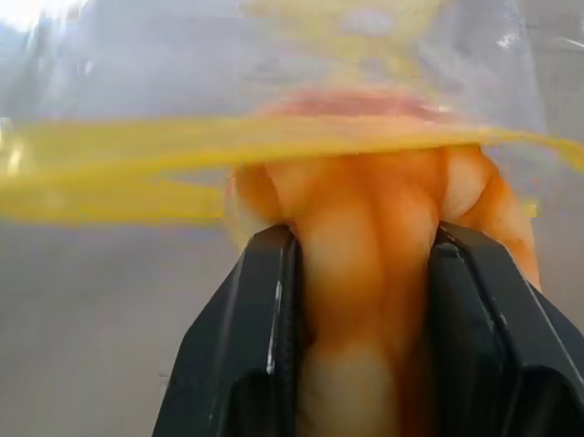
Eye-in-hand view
Operator: Where along the depth axis is the spot at pixel (388, 256), counting from the camera? Report lengths in mm. Number only.
Robot: 73
Operator: Need to know the nearer one: the spot at pixel (355, 309) or the spot at pixel (388, 109).
Robot: spot at pixel (355, 309)
Operator: What is the depth value of the spot at pixel (537, 415)? Report lengths in mm. Number only.
Robot: 60
